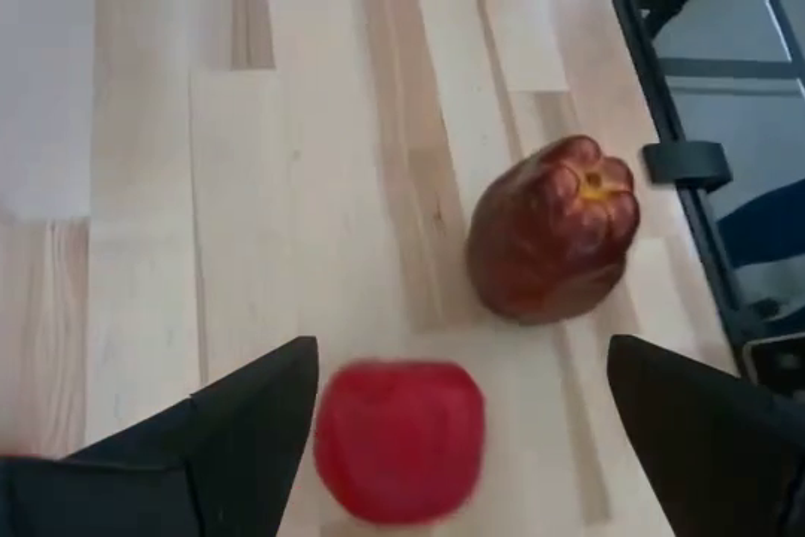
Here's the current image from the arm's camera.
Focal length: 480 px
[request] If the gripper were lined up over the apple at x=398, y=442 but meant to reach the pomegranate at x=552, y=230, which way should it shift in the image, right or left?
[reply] Right
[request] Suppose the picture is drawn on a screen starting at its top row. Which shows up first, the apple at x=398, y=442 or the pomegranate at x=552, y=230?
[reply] The pomegranate
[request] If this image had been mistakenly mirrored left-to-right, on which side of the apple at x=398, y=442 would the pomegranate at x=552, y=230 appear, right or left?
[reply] Left
